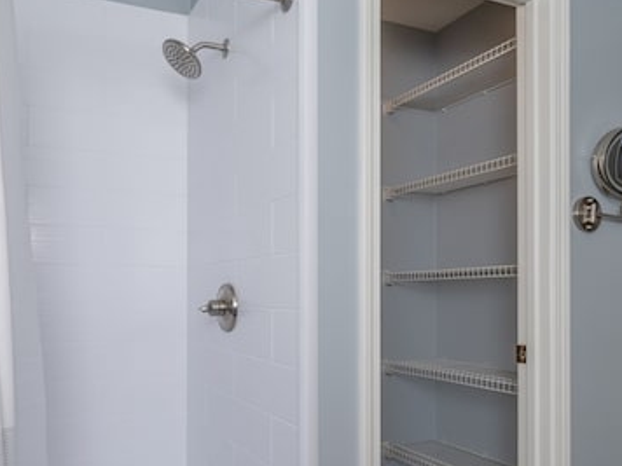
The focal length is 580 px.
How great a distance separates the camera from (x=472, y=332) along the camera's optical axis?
2.60 meters

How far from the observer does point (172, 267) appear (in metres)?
2.19

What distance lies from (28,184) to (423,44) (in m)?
1.99

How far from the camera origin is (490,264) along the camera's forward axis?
2.53 meters

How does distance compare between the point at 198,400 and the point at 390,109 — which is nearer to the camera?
the point at 198,400

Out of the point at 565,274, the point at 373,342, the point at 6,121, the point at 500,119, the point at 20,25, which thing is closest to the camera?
the point at 6,121

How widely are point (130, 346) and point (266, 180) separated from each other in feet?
3.12

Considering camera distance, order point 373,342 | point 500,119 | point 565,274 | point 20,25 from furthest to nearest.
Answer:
1. point 500,119
2. point 20,25
3. point 565,274
4. point 373,342

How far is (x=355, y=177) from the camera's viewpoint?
1.45 meters

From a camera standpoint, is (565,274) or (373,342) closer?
(373,342)

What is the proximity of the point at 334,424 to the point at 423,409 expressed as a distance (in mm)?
1469

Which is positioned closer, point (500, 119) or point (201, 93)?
point (201, 93)

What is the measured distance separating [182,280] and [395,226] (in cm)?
106

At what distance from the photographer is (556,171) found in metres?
1.72

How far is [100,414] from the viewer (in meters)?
2.02

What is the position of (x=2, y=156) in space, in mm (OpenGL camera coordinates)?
(-644, 161, -1154)

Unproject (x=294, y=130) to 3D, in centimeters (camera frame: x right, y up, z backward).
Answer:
(-5, 25, -144)

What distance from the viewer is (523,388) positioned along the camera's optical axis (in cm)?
173

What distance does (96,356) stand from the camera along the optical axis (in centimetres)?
203

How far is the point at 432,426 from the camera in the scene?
8.94 ft

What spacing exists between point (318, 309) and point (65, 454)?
1.23 meters

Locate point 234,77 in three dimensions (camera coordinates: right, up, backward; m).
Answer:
(-0.24, 0.48, -1.83)

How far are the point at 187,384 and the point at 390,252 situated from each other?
3.71 feet
